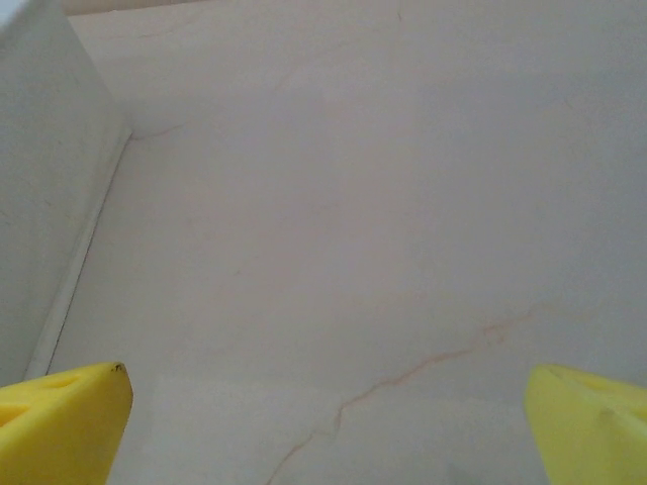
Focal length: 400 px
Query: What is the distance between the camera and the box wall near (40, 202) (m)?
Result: 0.216m
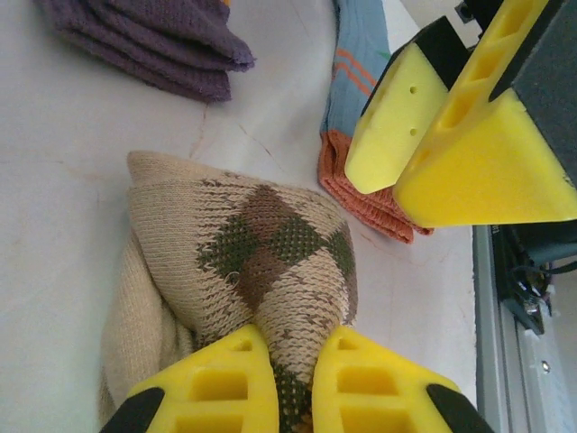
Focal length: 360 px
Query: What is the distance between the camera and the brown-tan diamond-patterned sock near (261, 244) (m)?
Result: 0.088m
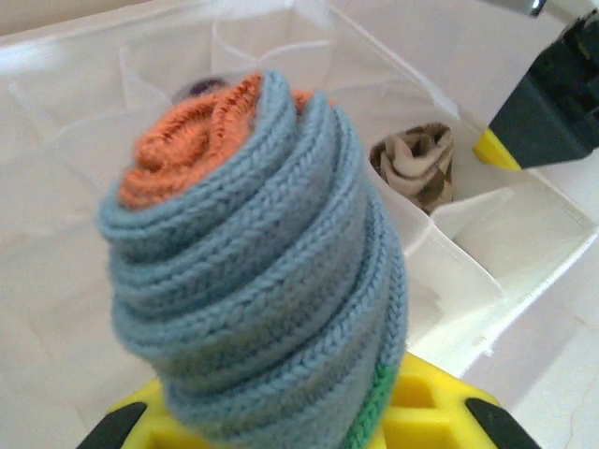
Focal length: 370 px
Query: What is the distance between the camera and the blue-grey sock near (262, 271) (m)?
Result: 0.050m
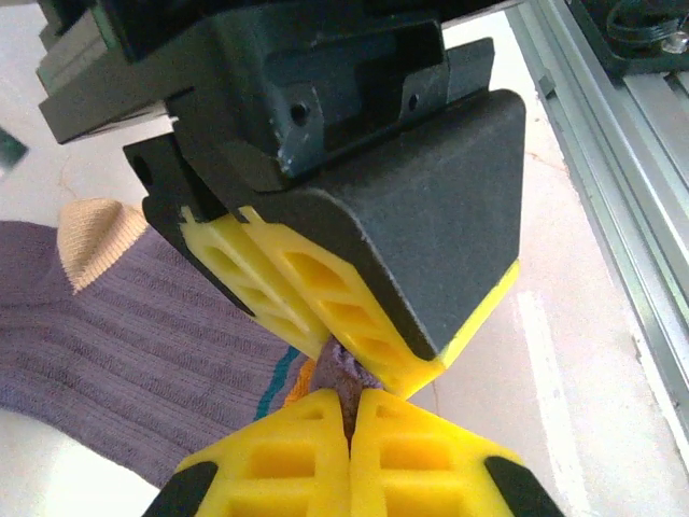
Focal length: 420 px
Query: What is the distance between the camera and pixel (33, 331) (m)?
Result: 0.173m
